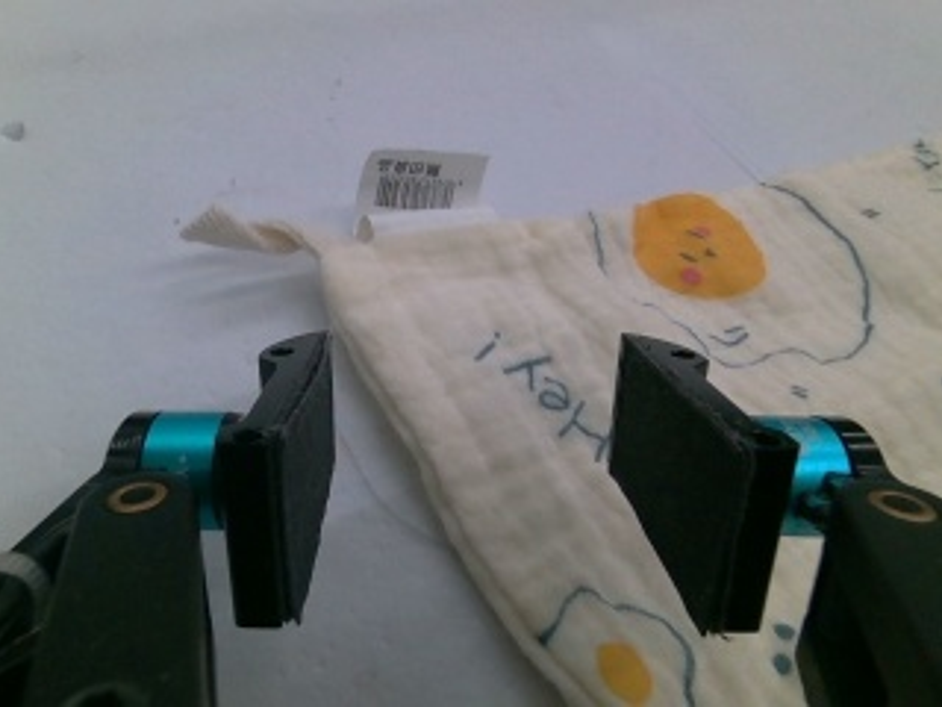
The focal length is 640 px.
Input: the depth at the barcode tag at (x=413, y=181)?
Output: 15.7cm
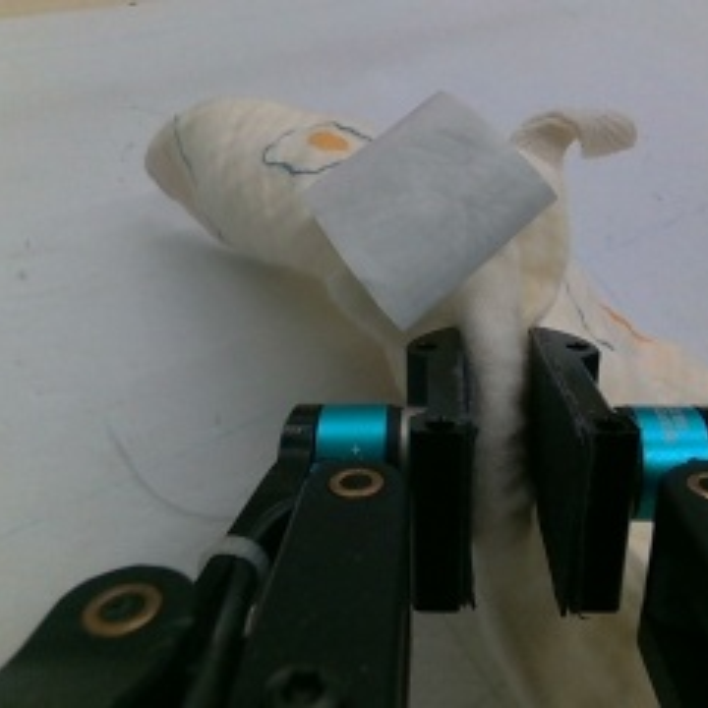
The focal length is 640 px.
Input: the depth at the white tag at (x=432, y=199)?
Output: 10.8cm
